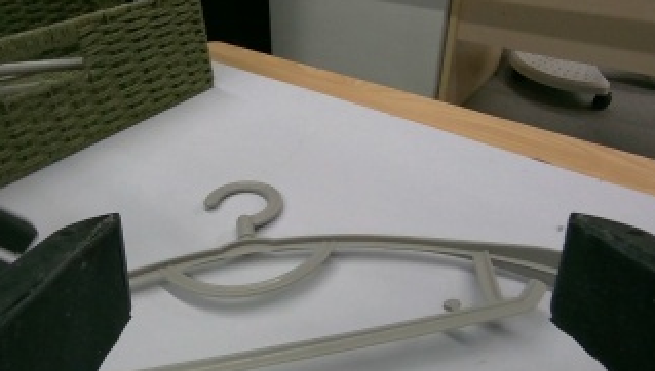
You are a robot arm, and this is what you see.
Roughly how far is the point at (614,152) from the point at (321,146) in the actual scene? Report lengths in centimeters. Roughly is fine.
29 cm.
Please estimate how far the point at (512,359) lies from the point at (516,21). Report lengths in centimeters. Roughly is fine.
132 cm.
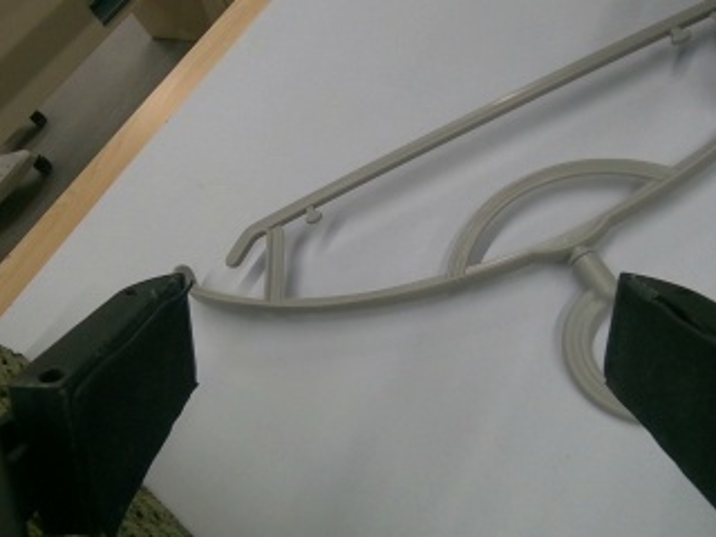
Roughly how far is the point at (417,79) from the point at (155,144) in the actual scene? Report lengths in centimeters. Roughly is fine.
23 cm.
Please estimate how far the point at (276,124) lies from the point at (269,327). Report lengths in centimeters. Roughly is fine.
18 cm.
